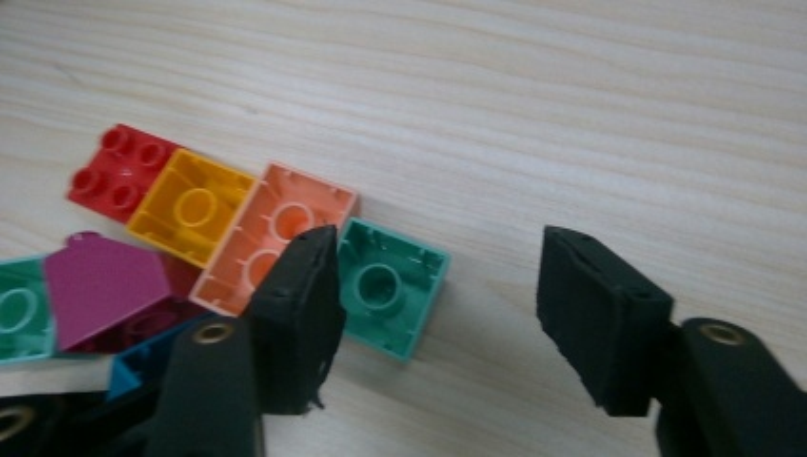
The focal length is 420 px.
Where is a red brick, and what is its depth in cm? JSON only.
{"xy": [118, 172], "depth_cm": 13.9}
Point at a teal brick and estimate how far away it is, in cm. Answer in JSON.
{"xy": [396, 286], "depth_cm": 11.9}
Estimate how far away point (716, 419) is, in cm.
5.2
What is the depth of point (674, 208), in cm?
13.9
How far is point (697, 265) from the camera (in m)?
0.132
